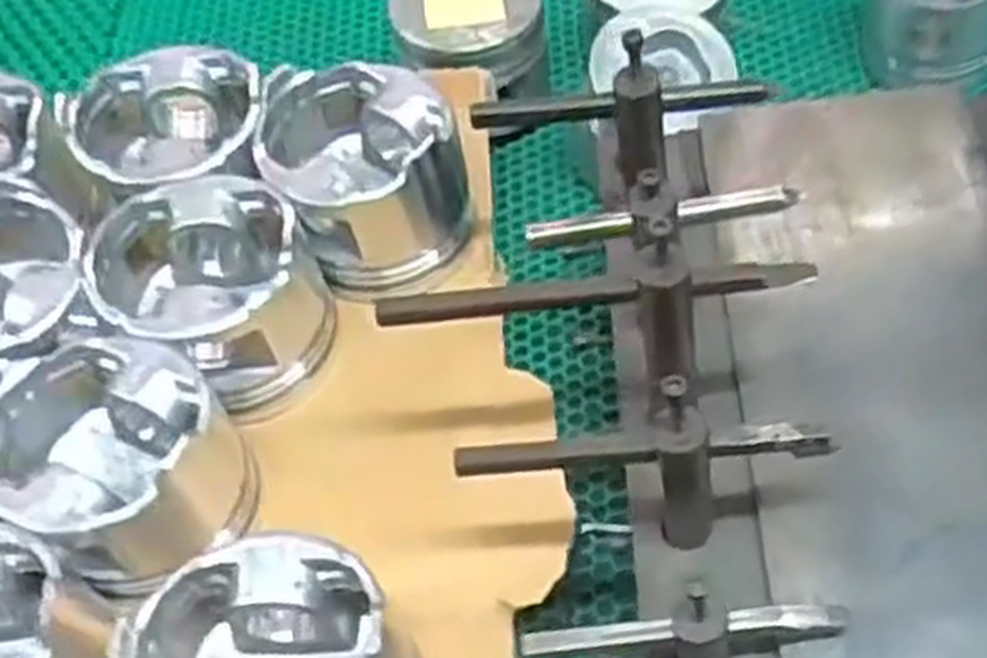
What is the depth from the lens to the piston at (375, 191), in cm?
61.0
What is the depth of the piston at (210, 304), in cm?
56.7
